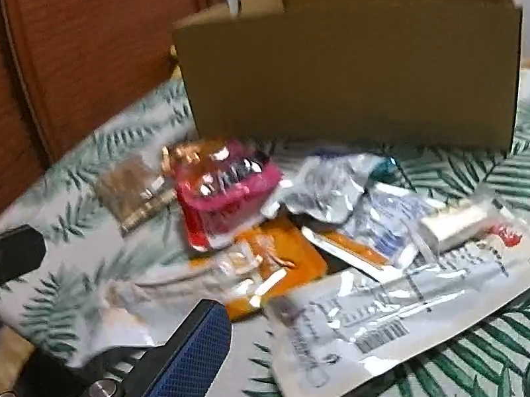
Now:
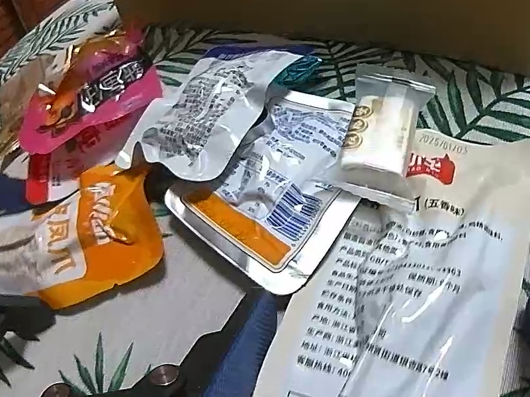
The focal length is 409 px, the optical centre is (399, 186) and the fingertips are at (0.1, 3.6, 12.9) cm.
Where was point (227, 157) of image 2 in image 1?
[347, 212]
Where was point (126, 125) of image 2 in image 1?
[259, 198]
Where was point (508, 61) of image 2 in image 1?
[495, 143]
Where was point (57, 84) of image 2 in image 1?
[191, 171]
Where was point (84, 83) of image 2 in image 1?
[215, 170]
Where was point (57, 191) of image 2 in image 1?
[215, 241]
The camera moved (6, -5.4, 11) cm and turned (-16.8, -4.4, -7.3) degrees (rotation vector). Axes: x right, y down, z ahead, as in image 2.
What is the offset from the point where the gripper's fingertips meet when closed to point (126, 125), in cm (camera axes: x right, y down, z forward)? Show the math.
Same point in image 1: (259, 198)
Lens distortion: too large to triangulate
Depth ≈ 16.0 cm
Right of the camera ≈ -12.9 cm
Down from the camera ≈ -2.9 cm
Offset = (right, down, depth) − fingertips = (-12.9, -2.9, 16.0) − (0.1, 3.6, 12.9) = (-13.0, -6.5, 3.1) cm
Would closing now pinch that exact spot? no
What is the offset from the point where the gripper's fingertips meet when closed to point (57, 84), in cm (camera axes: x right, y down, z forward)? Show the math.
Same point in image 1: (191, 171)
Lens distortion: too large to triangulate
Depth ≈ 15.6 cm
Right of the camera ≈ -18.3 cm
Down from the camera ≈ -5.5 cm
Offset = (right, down, depth) − fingertips = (-18.3, -5.5, 15.6) − (0.1, 3.6, 12.9) = (-18.4, -9.1, 2.7) cm
Would closing now pinch that exact spot? no
